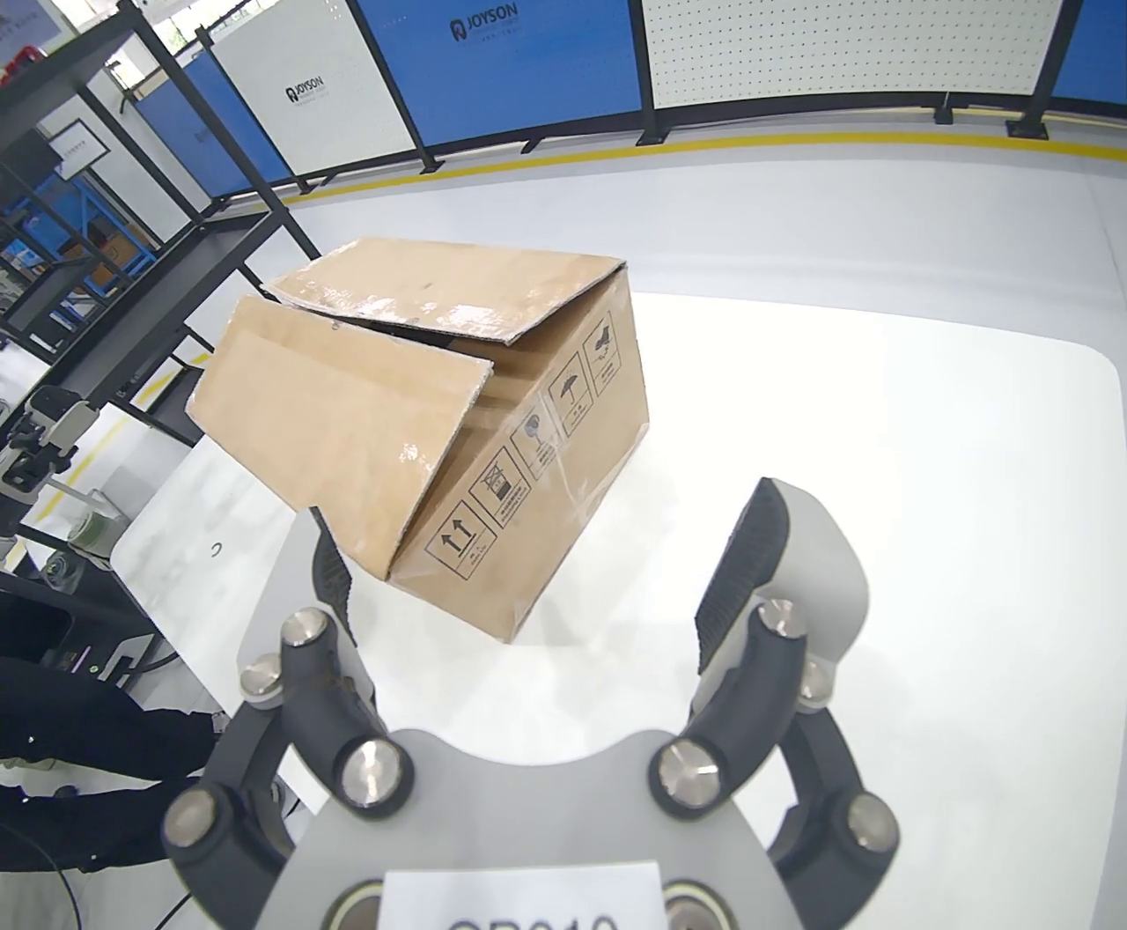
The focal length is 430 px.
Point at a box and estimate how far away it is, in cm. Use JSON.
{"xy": [416, 469], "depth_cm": 21.1}
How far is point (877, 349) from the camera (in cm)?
36.5
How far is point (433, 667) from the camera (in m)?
0.35
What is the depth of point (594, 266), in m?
0.28
